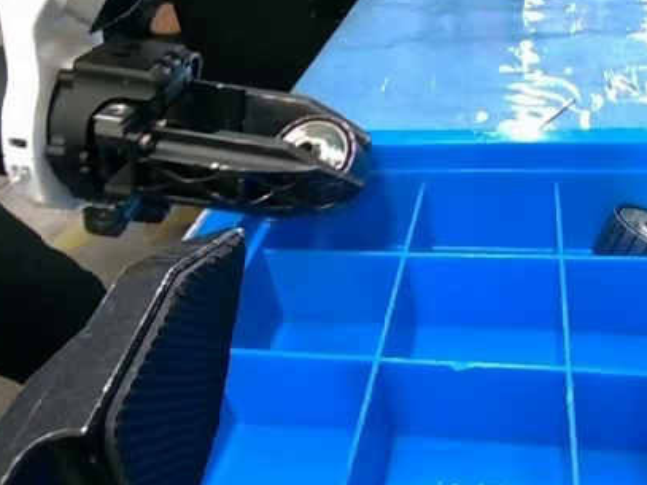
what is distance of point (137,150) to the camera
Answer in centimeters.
Approximately 20.5 cm.
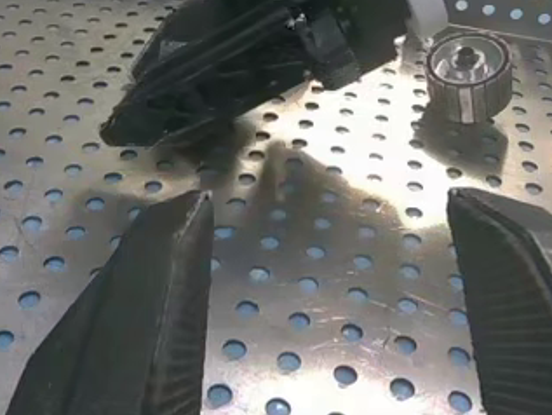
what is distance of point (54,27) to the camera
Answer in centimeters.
Approximately 33.2 cm.
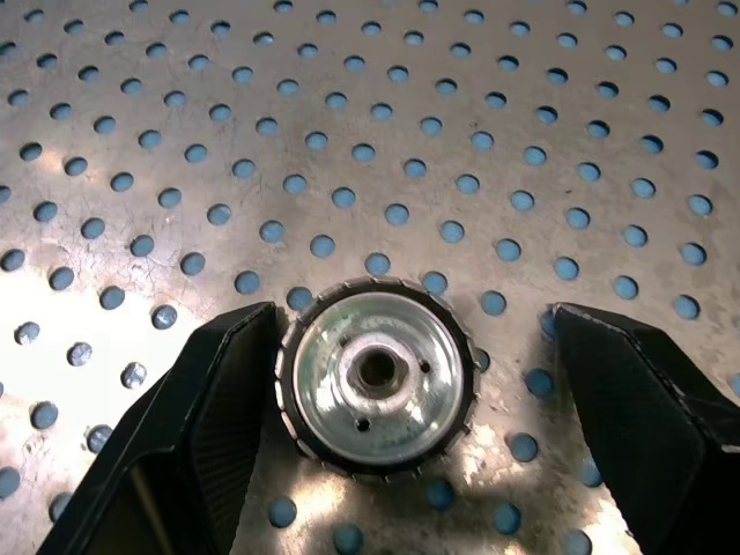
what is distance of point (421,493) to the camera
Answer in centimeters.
Approximately 9.7 cm.
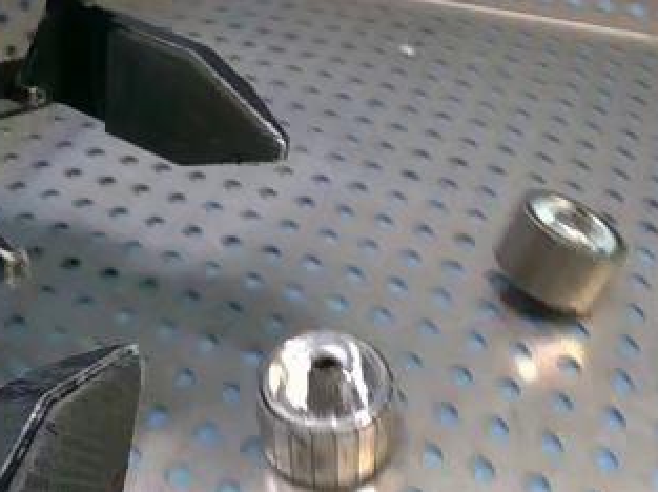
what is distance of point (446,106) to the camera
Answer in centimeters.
Approximately 35.3 cm.
